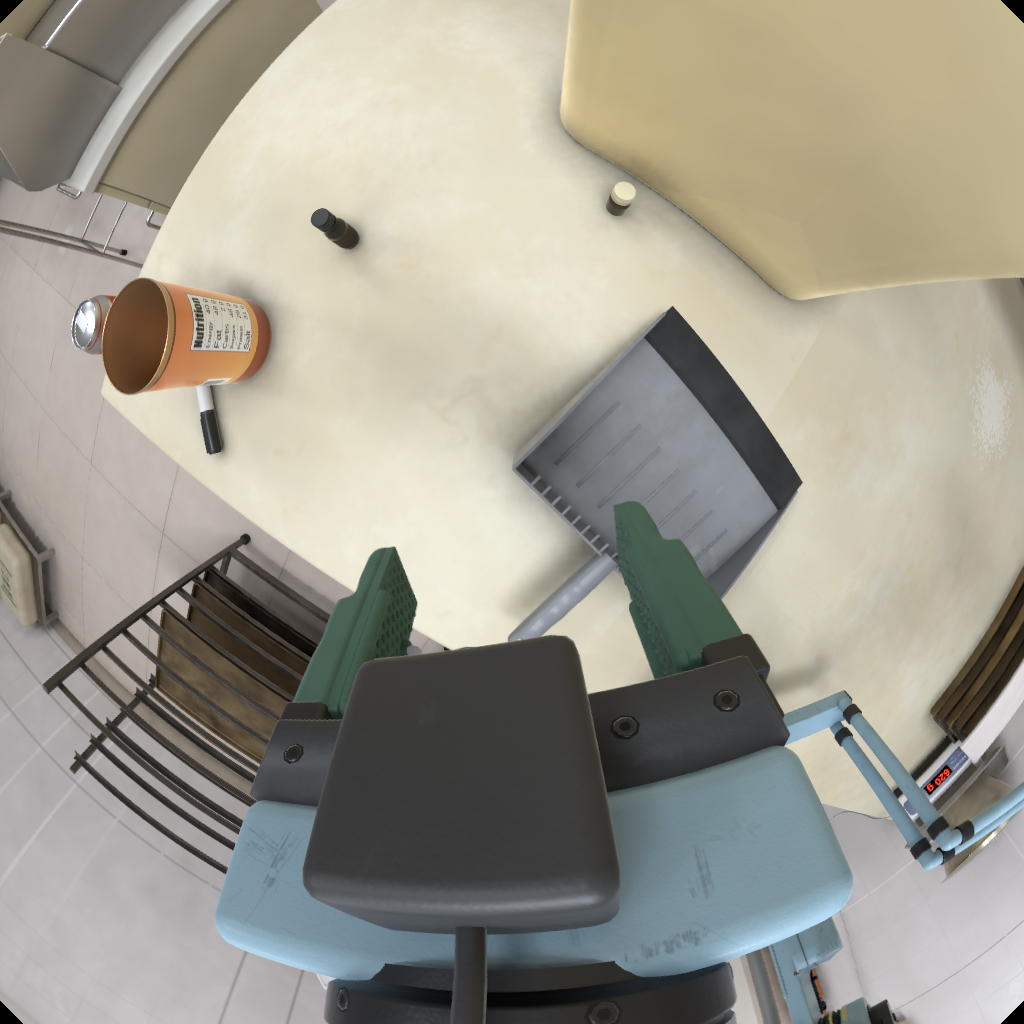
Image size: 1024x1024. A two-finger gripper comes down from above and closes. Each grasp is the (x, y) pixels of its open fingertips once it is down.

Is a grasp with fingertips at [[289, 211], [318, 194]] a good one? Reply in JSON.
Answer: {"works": false, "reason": "misses"}

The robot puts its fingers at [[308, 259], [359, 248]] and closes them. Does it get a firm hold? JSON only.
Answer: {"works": false, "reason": "misses"}

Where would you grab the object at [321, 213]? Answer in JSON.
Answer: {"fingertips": [[321, 247], [351, 211]]}

